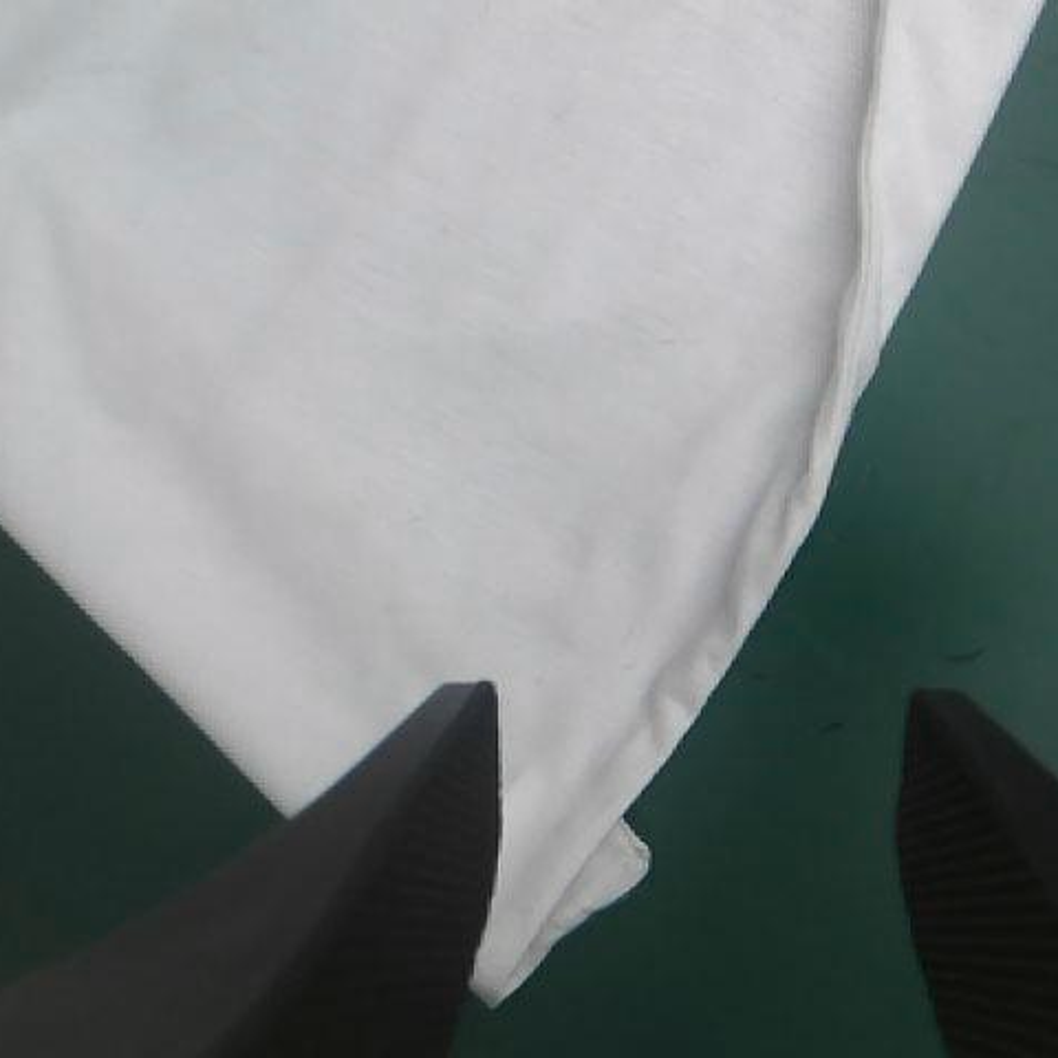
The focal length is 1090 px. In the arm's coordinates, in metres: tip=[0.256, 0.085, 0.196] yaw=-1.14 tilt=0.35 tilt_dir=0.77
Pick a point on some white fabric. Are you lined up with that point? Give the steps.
White fabric: pixel (433, 336)
Where the gripper would land: (755, 609)
Offset right in the picture ≈ -0.073 m
Offset up in the picture ≈ 0.058 m
Picture right, in the arm's axes = (cos(yaw), sin(yaw)) = (cos(-1.14), sin(-1.14)) = (0.418, -0.909)
Picture up, in the arm's axes = (-sin(yaw), cos(yaw)) = (0.909, 0.418)
Move = offset right × picture right + offset up × picture up = -0.073 × (0.418, -0.909) + 0.058 × (0.909, 0.418) = (0.022, 0.091) m
Target = tip + move = (0.256, 0.085) + (0.022, 0.091) = (0.278, 0.176) m
Distance to move = √(0.022² + 0.091²) = 0.094 m
Lined up (within 0.02 m)? 0.094 ≥ 0.02, so no
